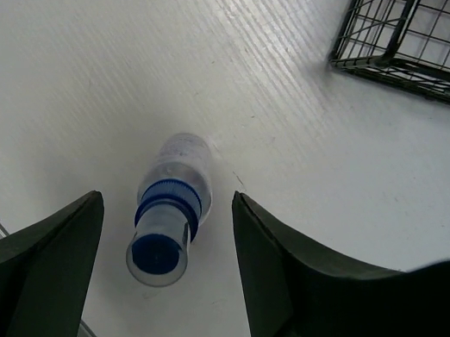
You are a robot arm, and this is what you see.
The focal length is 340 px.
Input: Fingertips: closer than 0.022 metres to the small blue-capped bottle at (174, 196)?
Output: No
